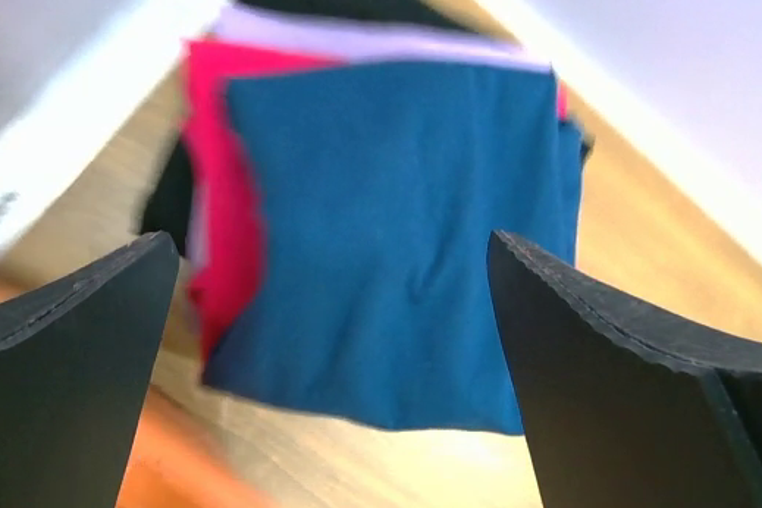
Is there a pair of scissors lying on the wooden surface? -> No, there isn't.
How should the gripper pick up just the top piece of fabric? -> Pinch a little of the top layer gently and lift slowly so the layers below stay put.
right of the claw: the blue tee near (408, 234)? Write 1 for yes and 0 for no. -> 1
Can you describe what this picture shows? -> A stack of cloth items, with a dark blue one on top and pinkish-red, lavender and black ones beneath, sits on a light wooden surface between two dark gripper fingers.
